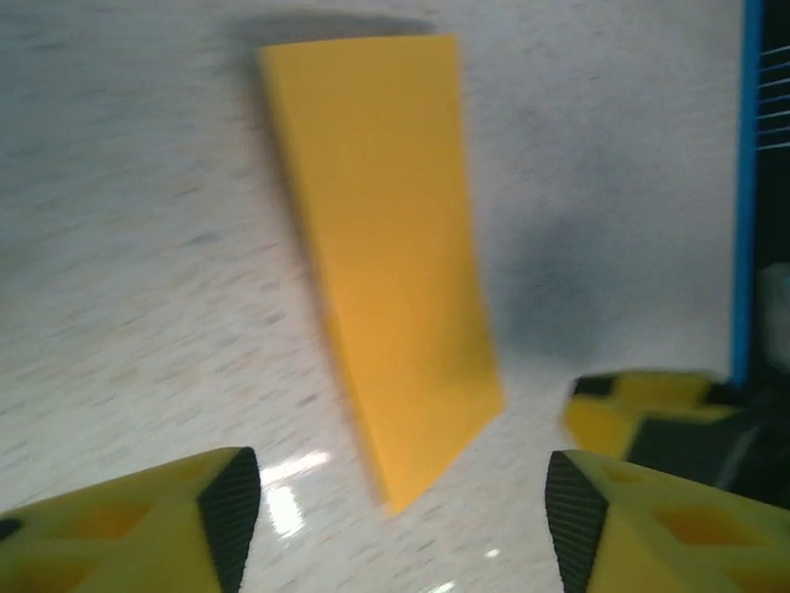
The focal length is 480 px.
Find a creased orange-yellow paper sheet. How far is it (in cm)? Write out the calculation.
Location: (365, 110)
Endpoints: (357, 40), (416, 497)
Apparent size = sqrt((416 - 357)**2 + (497 - 40)**2) = 461 px
Physical size ~ 20.7 cm
Depth = focal length * physical size / apparent size = 480 * 20.7 / 461 = 21.6 cm
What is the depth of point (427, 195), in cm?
22.6
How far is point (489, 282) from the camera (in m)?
0.26
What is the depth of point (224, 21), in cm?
16.3
